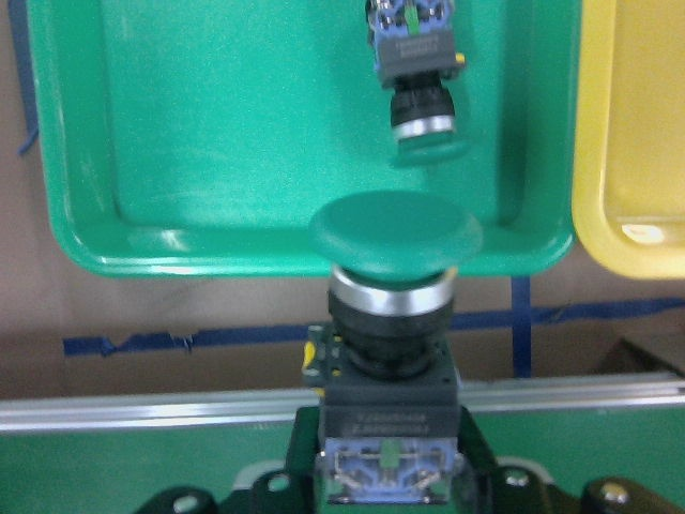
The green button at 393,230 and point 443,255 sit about 13 mm from each other.
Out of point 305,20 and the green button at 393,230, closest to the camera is the green button at 393,230.
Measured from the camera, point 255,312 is 269 mm away.
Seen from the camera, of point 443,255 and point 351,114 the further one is point 351,114.
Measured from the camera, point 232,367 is 274 mm away.
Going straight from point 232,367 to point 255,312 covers 34 mm.
